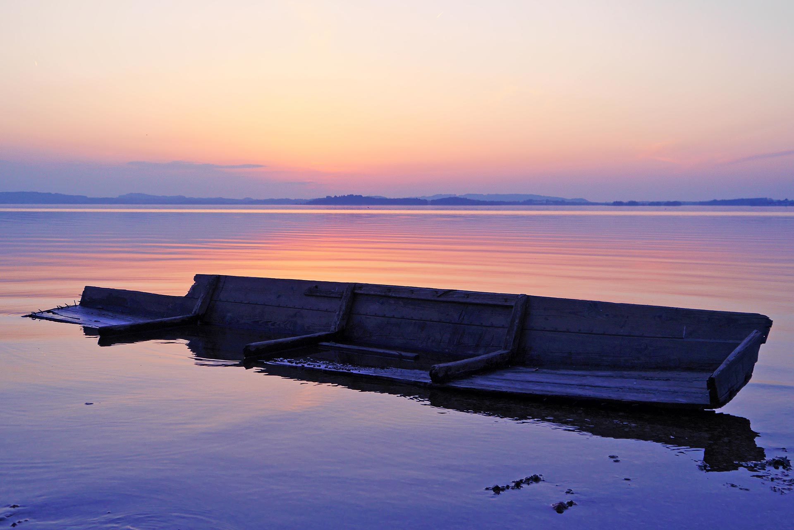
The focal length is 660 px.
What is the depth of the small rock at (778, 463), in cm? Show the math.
Edge pixels: (766, 462), (791, 464)
Real span: about 22.0 cm
Span in the image = sqrt((791 - 766)^2 + (464 - 462)^2) = 25 px
Depth = focal length * real span / span in the image = 660 * 22.0 / 25 = 580.8 cm
